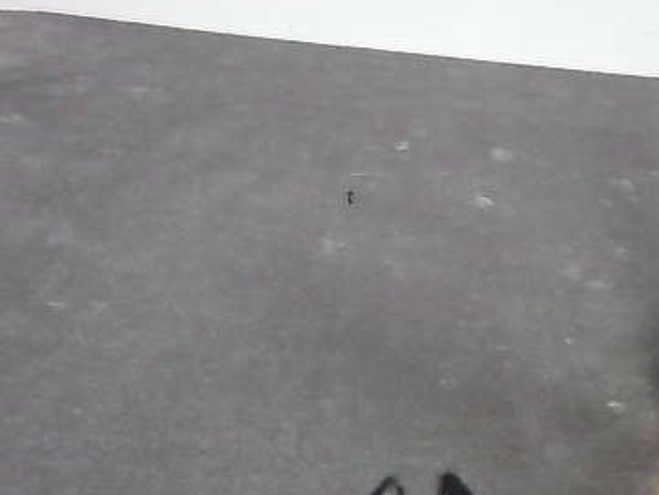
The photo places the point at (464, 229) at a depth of 0.441 m.
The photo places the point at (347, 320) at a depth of 0.363 m.
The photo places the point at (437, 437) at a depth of 0.300 m.
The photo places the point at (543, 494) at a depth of 0.276 m.
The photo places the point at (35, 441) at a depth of 0.294 m.
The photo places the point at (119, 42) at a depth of 0.671 m.
